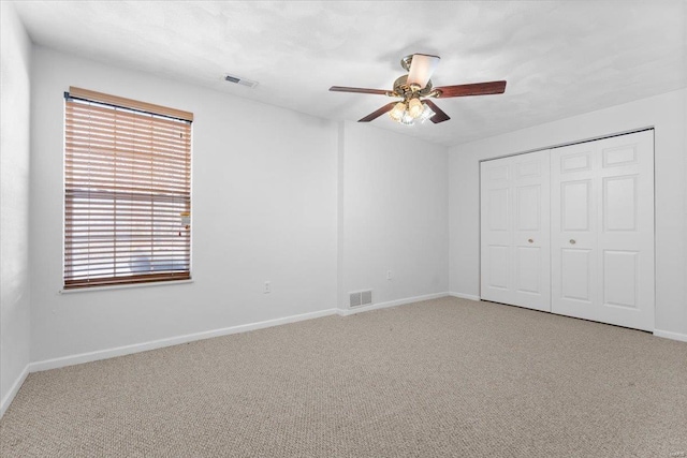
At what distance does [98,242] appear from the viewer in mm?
2729

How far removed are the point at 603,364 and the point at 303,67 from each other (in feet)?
11.4

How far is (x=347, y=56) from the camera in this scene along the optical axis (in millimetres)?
2629

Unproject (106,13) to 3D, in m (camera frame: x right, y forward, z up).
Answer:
(-1.54, 2.14, 1.41)

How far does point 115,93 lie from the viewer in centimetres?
279

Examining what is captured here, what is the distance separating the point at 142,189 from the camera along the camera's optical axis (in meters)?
2.93

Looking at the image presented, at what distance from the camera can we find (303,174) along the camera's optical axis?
394 cm

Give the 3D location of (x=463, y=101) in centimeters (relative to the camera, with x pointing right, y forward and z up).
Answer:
(129, 355, 138)

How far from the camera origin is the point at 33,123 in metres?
2.45

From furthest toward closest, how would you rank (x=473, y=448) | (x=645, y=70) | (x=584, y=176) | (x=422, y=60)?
(x=584, y=176) > (x=645, y=70) > (x=422, y=60) > (x=473, y=448)

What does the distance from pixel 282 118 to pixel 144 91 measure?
137cm

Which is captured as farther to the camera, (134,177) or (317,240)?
(317,240)

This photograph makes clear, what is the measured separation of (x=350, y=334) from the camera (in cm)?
340

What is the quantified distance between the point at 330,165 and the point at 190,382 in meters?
2.81

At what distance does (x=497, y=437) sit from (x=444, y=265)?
3.82 meters

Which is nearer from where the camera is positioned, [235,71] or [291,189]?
[235,71]

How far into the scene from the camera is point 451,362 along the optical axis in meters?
2.67

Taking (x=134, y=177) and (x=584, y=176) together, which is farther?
(x=584, y=176)

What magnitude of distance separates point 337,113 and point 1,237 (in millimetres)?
3132

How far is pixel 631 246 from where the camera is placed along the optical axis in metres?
3.63

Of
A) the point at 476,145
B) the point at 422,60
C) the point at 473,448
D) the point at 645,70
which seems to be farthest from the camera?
the point at 476,145

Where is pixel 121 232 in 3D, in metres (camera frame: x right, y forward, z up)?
(-1.91, 2.83, -0.03)

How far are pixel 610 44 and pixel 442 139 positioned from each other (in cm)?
264
